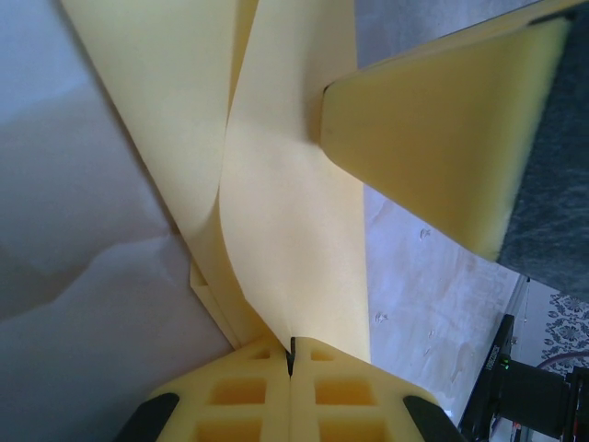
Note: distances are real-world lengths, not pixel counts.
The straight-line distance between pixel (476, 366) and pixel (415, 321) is 0.211 m.
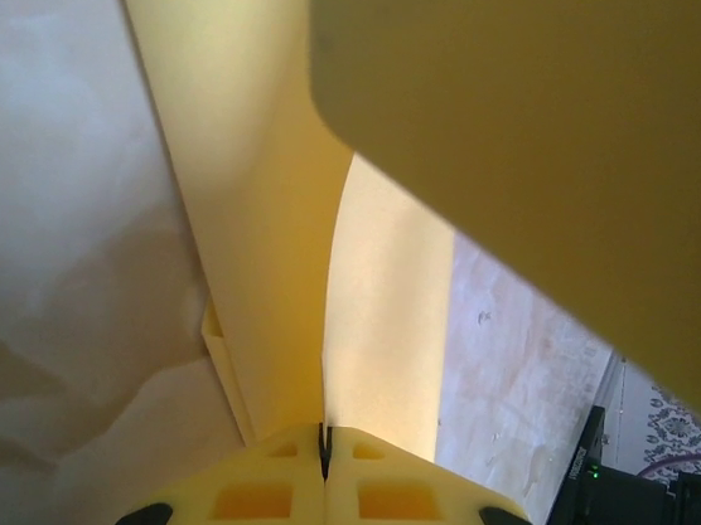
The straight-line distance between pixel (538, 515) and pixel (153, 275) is 0.356 m.
